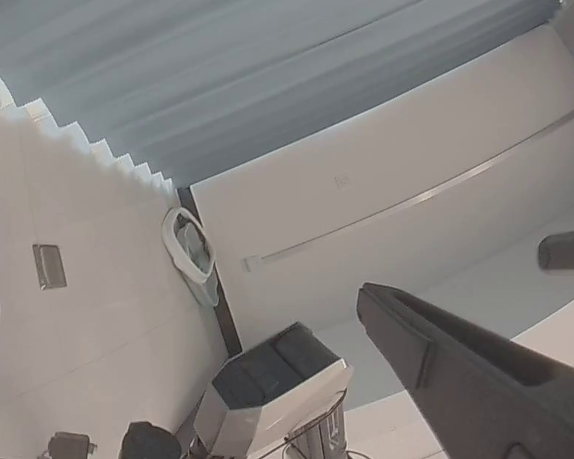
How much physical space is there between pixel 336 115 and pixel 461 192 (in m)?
0.887

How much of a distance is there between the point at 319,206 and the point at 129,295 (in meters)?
1.316

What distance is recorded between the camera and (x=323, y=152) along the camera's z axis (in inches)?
91.01

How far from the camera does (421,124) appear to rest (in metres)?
2.300

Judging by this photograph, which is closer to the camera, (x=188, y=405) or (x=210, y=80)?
(x=210, y=80)

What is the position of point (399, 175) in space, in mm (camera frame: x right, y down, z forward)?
(667, -294, 2320)

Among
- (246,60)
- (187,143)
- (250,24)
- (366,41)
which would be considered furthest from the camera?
(187,143)

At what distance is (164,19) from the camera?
2.595 ft

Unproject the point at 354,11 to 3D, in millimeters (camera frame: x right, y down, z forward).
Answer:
(251, -673, 1128)

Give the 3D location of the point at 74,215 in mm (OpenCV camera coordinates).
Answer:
(-627, -14, 1054)

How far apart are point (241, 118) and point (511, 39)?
6.313 feet

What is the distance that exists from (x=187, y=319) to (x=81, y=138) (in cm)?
100.2

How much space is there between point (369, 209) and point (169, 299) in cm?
124.9

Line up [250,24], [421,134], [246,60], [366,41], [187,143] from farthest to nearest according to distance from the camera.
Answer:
1. [421,134]
2. [187,143]
3. [366,41]
4. [246,60]
5. [250,24]

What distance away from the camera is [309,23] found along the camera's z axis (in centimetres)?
108.7

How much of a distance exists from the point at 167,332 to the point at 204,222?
0.931m

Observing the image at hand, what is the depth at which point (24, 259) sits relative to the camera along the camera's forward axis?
0.780 m

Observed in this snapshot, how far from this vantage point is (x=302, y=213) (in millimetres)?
2335

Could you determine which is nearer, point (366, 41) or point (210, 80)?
point (210, 80)

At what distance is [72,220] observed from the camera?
1041mm

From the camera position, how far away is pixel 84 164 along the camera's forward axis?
1194mm

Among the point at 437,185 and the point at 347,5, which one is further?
the point at 437,185

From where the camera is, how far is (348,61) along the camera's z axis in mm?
1449
